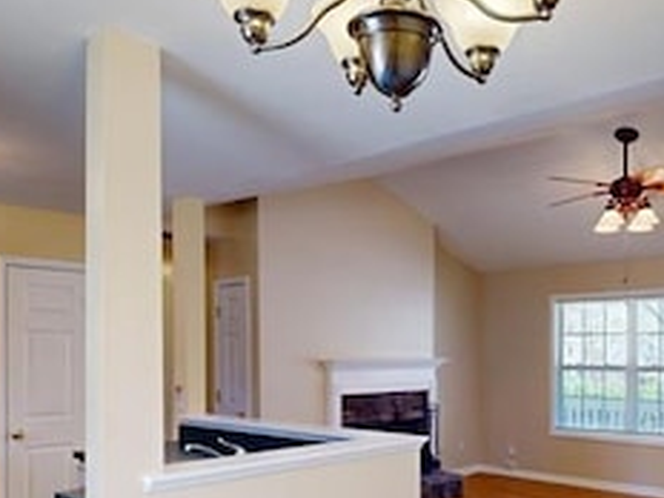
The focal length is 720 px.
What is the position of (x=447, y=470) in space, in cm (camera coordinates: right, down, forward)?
(131, 247, 761)

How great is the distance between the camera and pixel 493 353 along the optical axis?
8.14 m

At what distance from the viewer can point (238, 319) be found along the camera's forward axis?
630 centimetres

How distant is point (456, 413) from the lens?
311 inches

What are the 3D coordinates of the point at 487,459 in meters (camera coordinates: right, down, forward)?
(1.85, 2.48, 8.00)

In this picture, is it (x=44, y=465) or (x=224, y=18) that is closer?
(x=224, y=18)

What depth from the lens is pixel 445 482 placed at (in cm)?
654

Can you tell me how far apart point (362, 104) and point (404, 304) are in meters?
4.35

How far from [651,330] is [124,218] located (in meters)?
5.91

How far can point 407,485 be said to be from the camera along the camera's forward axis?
9.92ft

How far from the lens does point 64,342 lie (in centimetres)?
507

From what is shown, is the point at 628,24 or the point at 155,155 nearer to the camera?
the point at 628,24

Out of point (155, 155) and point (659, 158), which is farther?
point (659, 158)

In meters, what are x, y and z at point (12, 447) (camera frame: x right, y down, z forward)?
(-1.94, 1.28, 4.82)

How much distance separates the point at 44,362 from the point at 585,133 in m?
3.93

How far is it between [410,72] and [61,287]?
13.8 ft

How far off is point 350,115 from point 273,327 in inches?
132

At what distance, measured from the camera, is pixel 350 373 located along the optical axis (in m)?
6.42

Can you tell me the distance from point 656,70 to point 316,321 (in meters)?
4.42

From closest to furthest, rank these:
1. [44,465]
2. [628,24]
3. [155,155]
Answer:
[628,24] → [155,155] → [44,465]

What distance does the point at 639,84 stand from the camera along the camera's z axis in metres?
2.35

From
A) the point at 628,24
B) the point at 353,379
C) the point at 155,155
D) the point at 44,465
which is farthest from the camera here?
the point at 353,379

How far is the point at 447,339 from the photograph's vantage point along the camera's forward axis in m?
7.96
